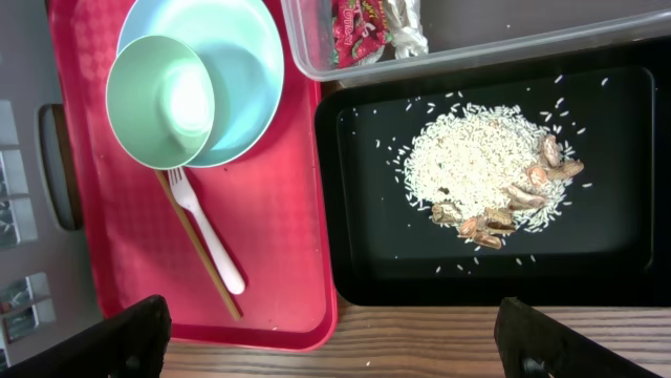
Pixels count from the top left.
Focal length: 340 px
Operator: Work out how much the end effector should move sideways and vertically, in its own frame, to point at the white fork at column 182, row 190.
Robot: The in-plane displacement from the gripper axis to the white fork at column 182, row 190 amounts to 16.0 centimeters left and 8.1 centimeters down.
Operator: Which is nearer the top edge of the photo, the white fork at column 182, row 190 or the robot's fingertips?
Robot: The white fork at column 182, row 190 is closer to the top edge than the robot's fingertips.
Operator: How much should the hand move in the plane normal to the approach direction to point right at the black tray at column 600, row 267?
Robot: The alignment correction needed for the black tray at column 600, row 267 in the gripper's own frame is 22.2 centimeters right and 10.4 centimeters down.
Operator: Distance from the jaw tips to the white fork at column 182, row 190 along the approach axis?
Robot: Around 25.4 centimeters forward.
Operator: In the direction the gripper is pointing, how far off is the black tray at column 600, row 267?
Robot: About 15.7 centimeters, forward only.
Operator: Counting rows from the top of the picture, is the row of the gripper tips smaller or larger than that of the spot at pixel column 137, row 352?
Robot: The row number is smaller for the gripper tips.
